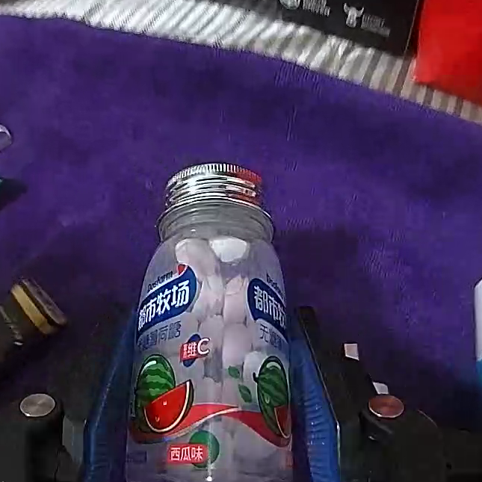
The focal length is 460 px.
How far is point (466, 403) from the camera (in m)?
0.124
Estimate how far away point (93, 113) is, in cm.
19.8
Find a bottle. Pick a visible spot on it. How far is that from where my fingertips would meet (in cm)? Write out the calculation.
Where the fingertips would meet: pixel (216, 328), depth ~ 12.9 cm
Bottle: pixel (209, 328), depth ~ 9.3 cm
Ahead = object depth - fingertip depth = 9.3 - 12.9 = -3.6 cm
Right of the fingertips ~ -0.2 cm
Down from the fingertips ~ -1.0 cm
Total distance = sqrt(ahead**2 + right**2 + down**2) = sqrt((-3.6)**2 + (-0.2)**2 + (-1.0)**2) = 3.7 cm
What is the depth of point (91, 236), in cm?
17.0
